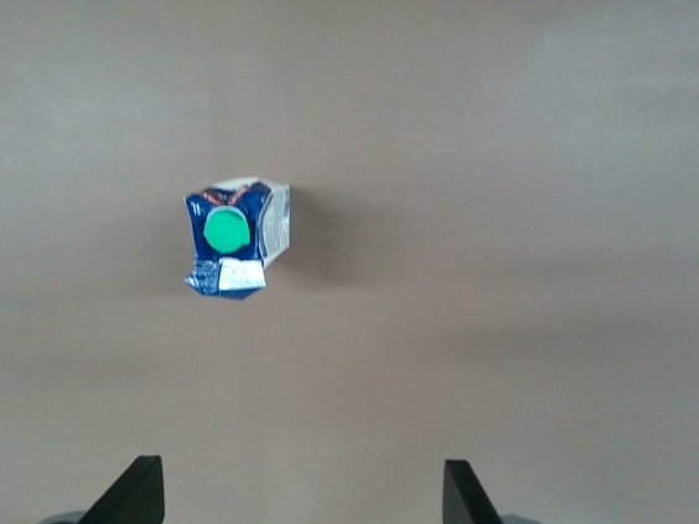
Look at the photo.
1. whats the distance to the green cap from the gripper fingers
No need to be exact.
9 inches away.
